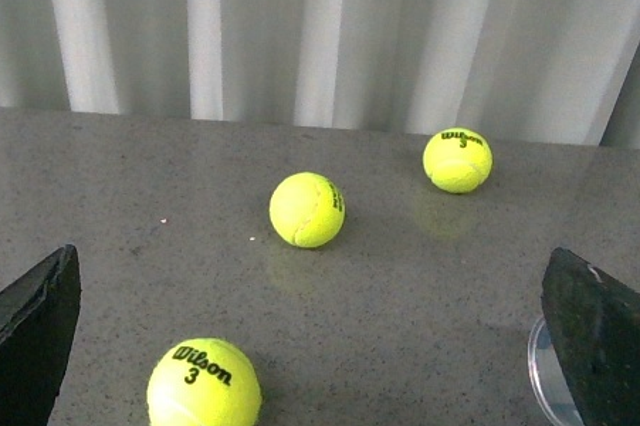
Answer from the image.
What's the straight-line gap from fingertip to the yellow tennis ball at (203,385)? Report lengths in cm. 25.5 centimetres
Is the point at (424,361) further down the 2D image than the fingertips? yes
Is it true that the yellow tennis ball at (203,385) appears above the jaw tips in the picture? no
